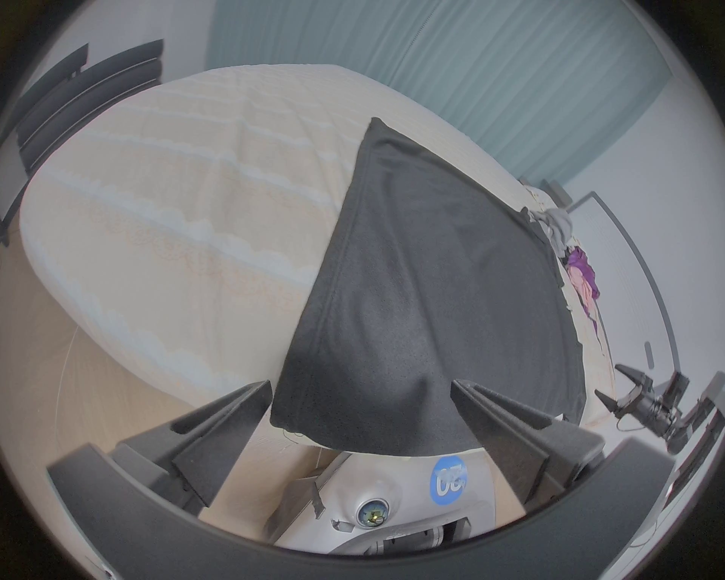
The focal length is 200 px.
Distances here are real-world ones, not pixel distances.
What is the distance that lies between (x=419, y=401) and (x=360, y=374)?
4.6 centimetres

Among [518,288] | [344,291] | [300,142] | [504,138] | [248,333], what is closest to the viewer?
[248,333]

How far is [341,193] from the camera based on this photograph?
0.17 metres

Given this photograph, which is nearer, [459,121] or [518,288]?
[518,288]

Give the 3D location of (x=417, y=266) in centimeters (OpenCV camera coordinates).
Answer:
(4.6, -2.0, 15.8)

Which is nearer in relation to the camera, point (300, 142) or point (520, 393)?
point (520, 393)

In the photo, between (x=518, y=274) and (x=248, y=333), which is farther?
(x=518, y=274)

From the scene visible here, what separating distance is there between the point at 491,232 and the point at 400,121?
370 mm

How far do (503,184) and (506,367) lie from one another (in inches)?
30.07

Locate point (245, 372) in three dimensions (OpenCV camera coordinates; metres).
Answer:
(-0.061, 0.043, 0.090)

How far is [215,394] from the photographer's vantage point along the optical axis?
8.3cm

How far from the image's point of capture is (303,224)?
140mm

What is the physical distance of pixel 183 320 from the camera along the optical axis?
0.274ft

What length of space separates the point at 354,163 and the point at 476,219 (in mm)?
203

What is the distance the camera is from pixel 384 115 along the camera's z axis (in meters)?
0.36

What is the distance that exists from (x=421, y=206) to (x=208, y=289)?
0.22 meters

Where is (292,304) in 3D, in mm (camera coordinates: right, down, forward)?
(-42, 9, 113)

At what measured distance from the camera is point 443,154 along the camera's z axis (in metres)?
0.38

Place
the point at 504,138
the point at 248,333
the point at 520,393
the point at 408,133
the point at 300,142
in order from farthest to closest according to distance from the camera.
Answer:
the point at 504,138 > the point at 408,133 > the point at 300,142 > the point at 520,393 > the point at 248,333

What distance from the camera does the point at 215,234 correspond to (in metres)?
0.11

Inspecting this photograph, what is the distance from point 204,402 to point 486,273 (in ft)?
0.92

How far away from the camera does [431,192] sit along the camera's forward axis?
24.0cm

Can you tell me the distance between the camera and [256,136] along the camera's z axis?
0.532 feet
